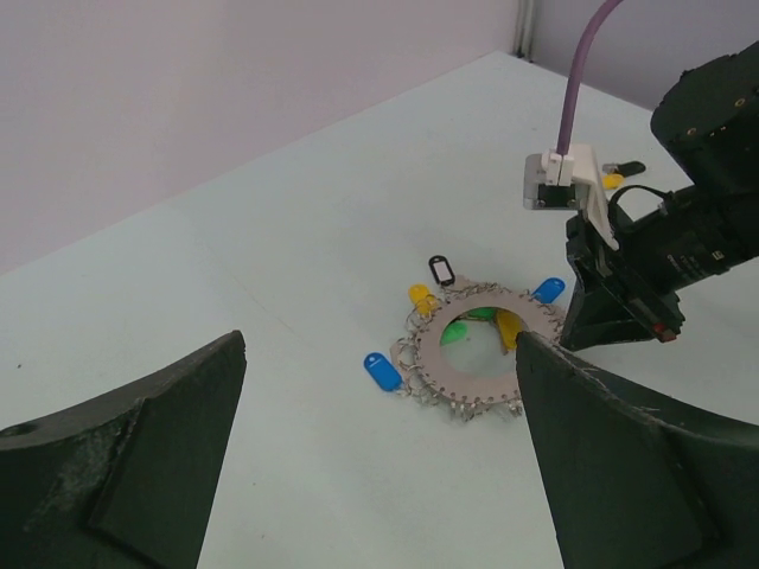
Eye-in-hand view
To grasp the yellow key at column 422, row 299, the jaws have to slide right.
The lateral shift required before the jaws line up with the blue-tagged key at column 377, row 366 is 3 mm to the left.
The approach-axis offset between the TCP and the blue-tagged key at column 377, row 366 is 147 mm.
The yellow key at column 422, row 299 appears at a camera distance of 508 mm.
